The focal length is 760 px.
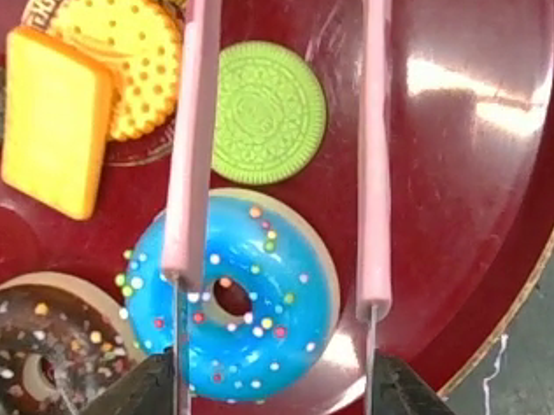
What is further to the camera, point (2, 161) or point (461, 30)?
point (2, 161)

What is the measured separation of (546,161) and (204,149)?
0.387 feet

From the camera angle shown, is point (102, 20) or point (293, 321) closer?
point (293, 321)

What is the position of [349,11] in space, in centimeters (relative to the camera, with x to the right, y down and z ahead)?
(2.3, -6.1, 24.4)

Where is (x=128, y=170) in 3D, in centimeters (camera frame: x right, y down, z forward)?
(-5.0, -1.2, 26.3)

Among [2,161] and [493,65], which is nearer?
[493,65]

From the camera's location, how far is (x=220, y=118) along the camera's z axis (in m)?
0.245

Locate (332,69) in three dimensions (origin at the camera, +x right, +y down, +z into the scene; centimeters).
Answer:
(1.8, -4.3, 24.7)

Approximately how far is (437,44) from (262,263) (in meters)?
0.087

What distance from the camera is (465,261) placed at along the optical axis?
9.55 inches

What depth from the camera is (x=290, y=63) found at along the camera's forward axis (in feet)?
0.788

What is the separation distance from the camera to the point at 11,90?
247 millimetres

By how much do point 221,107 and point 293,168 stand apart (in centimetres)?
3.0

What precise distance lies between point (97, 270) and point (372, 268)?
0.148 m

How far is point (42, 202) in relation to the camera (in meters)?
0.260

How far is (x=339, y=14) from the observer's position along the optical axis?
24.5 centimetres

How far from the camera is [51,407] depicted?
0.251 m

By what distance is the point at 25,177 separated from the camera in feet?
0.850

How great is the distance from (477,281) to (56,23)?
0.157m

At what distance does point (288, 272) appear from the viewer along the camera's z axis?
0.736ft

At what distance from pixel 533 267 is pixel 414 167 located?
5.0cm
